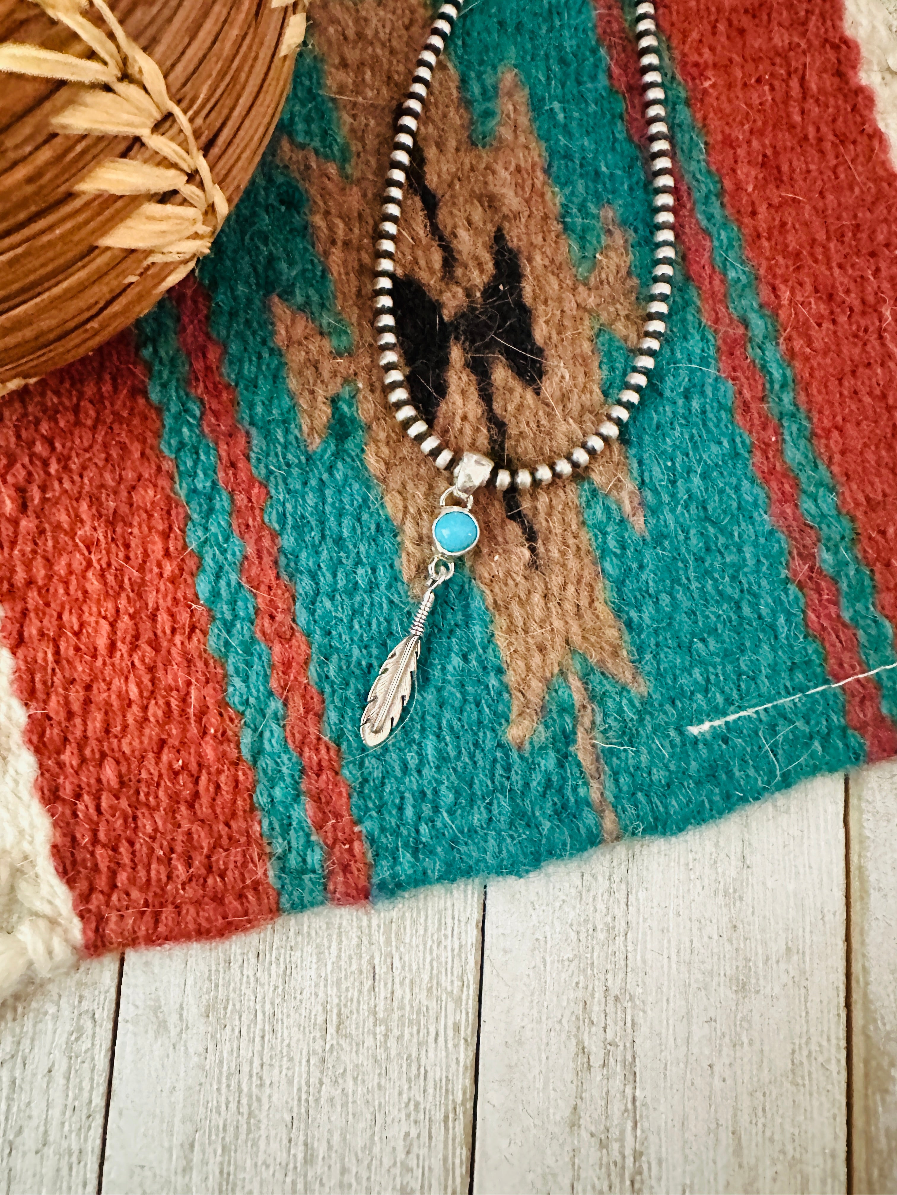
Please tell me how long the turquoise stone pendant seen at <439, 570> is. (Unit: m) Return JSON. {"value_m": 0.05}
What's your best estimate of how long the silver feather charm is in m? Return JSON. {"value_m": 0.03}
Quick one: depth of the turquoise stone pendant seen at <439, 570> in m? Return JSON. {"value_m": 0.25}
